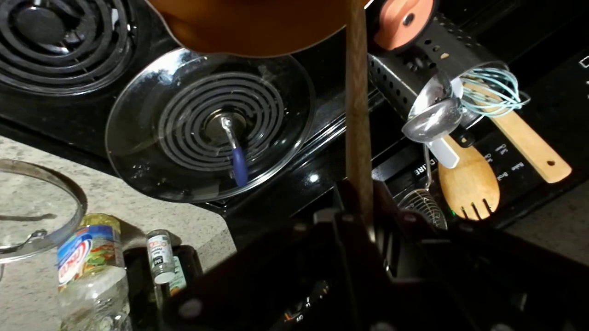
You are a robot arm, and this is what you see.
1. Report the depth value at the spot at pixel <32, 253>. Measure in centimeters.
57.0
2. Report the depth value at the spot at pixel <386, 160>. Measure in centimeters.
56.8
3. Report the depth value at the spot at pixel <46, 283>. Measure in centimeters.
69.5
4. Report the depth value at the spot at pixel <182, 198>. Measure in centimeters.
56.8
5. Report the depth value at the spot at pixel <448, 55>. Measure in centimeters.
36.2
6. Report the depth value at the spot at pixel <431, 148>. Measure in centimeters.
38.7
